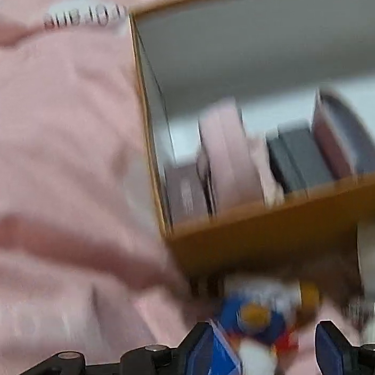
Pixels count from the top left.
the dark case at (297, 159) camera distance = 25.5 centimeters
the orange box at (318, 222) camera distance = 23.5 centimeters
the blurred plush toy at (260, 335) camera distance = 22.4 centimeters
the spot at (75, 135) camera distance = 26.6 centimeters
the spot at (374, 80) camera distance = 36.0 centimeters
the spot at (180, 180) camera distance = 25.0 centimeters
